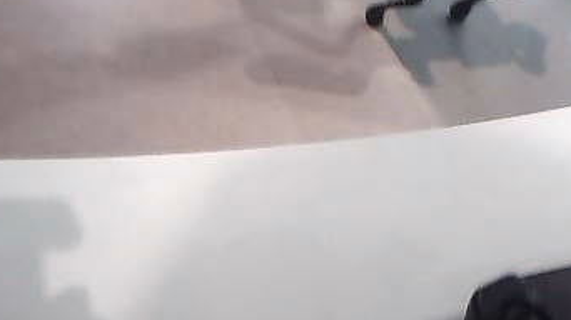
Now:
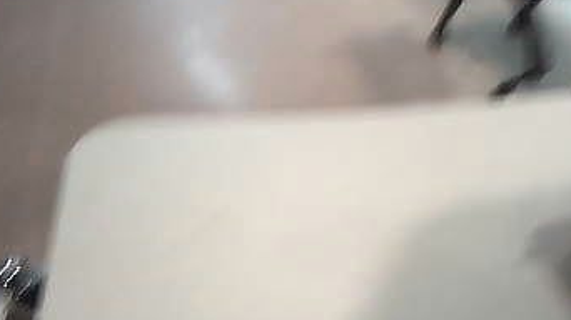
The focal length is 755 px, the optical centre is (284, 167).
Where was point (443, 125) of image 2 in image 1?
[298, 174]
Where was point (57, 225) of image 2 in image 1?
out of view
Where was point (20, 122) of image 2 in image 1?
out of view
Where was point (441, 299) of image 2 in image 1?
out of view
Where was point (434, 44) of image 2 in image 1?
out of view
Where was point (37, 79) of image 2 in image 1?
out of view
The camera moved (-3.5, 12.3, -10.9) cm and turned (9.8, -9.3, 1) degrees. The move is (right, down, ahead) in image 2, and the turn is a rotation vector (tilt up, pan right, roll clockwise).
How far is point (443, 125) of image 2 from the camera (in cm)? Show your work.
Match in image 1: (298, 174)
Lens distortion: small
Without the rotation = (298, 174) rotated by (-9.8, 9.3, -1) degrees = (425, 305)
Disparity in y = 305 - 125 = 180 px
Pixels from centre = 305 - 167 = 138 px
Depth = (focal length * move down - pixels from centre * move ahead) / disparity = (755 * 12.3 - 138 * (-10.9)) / 180 = (9286.5 - (-1504.2)) / 180 = 10790.7 / 180 = 59.9 cm
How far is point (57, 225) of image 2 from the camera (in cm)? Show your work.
Match in image 1: out of view, so can't triangulate
Depth by eye ~ 50.7 cm
